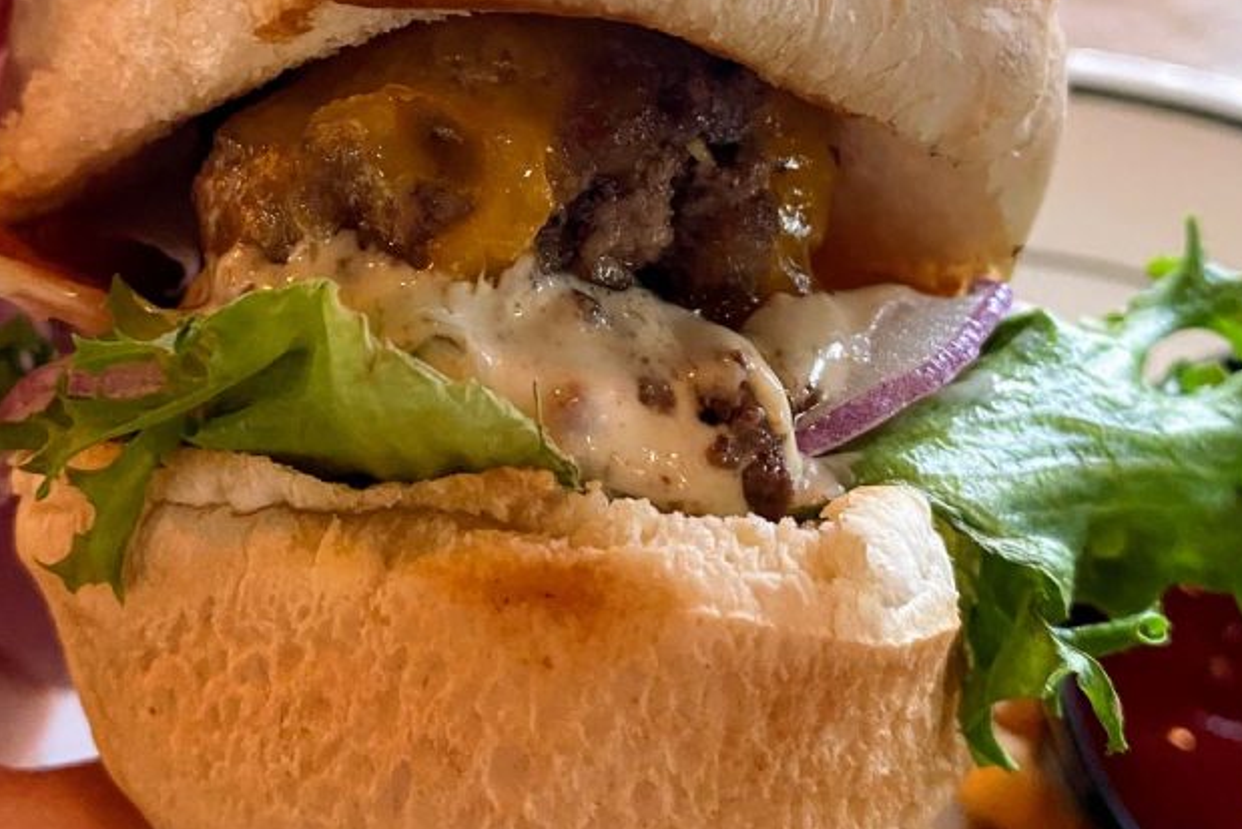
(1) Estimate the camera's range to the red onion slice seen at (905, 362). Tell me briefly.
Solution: Roughly 17.9 centimeters from the viewpoint.
